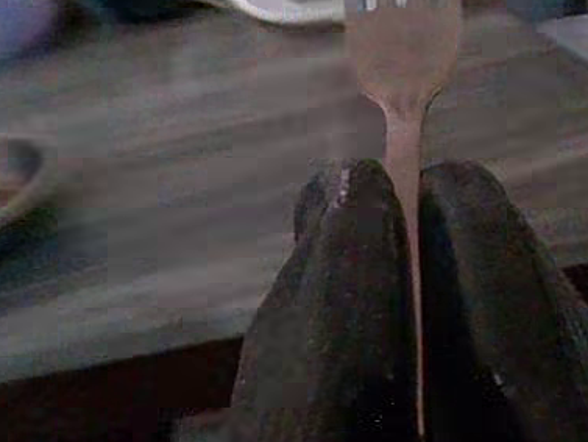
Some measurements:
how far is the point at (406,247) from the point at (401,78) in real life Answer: ~4.7 centimetres
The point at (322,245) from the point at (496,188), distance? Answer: ~2.7 centimetres
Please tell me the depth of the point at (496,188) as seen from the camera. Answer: ~8.3 centimetres
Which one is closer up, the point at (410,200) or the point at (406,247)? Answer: The point at (406,247)
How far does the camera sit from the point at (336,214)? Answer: ~7.6 centimetres
